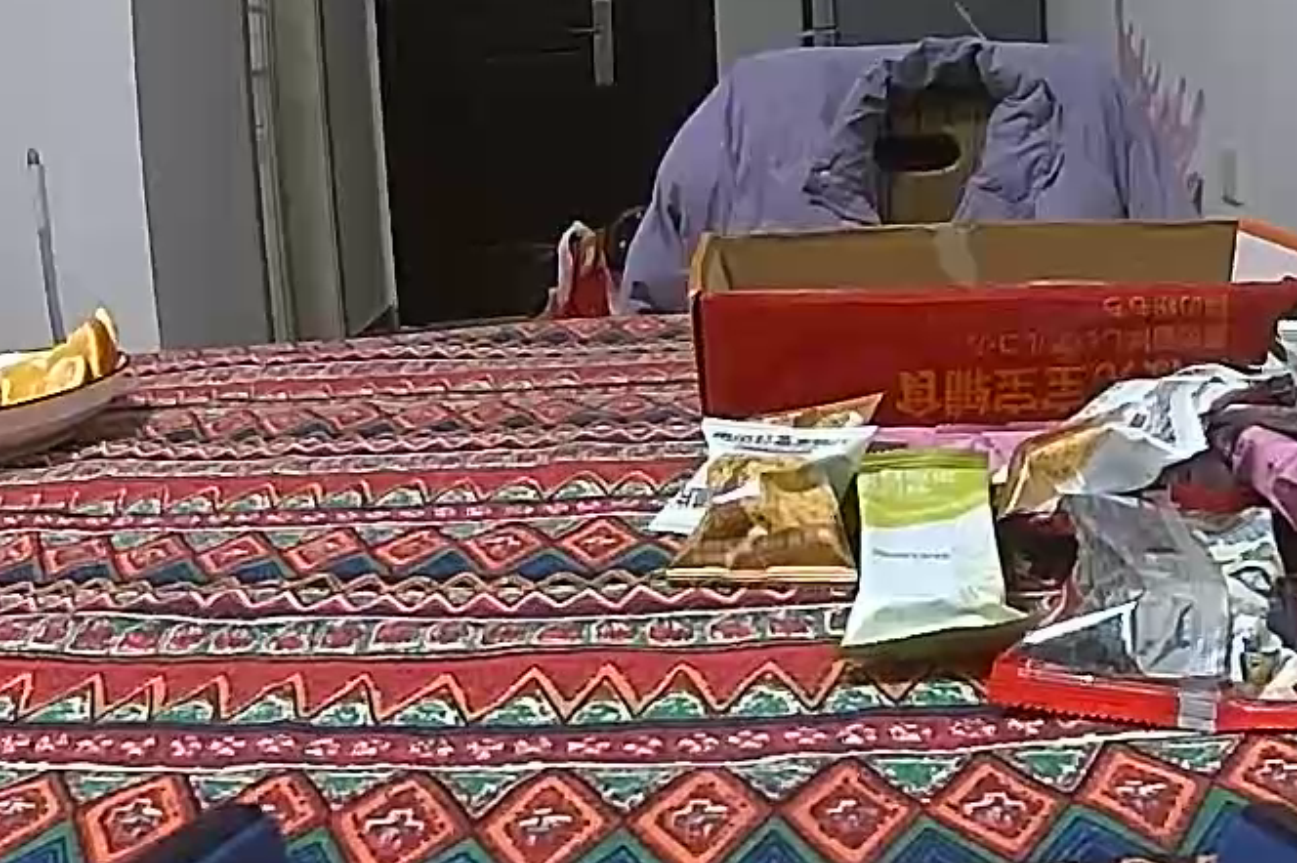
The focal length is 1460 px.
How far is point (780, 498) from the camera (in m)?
0.488
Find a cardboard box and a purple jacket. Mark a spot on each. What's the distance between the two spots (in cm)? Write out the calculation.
Cardboard box: at (967, 325), depth ~ 62.8 cm
Purple jacket: at (784, 139), depth ~ 153.9 cm
Gap across the image ~ 28.9 cm
Depth gap = 153.9 - 62.8 = 91.1 cm
Distance = sqrt(gap across the image**2 + depth gap**2) = sqrt(28.9**2 + 91.1**2) = 95.6 cm
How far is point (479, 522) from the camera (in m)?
0.559
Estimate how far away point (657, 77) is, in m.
4.955
